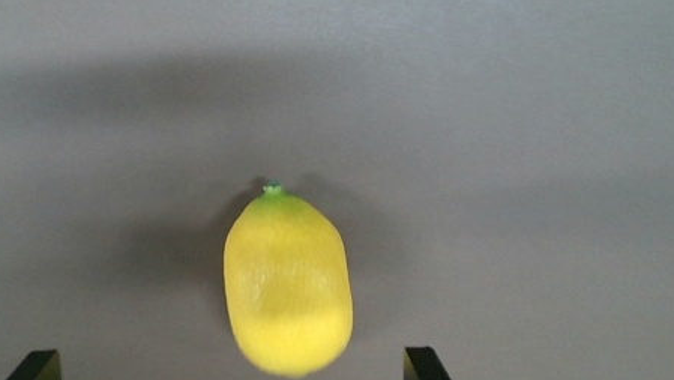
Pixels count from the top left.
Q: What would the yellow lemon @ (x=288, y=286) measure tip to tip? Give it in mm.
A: It comes to about 92 millimeters.
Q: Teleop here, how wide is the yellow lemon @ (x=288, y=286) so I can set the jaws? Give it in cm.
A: My estimate is 6 centimeters.
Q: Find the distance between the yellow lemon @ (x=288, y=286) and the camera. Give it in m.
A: It's about 0.26 meters away.
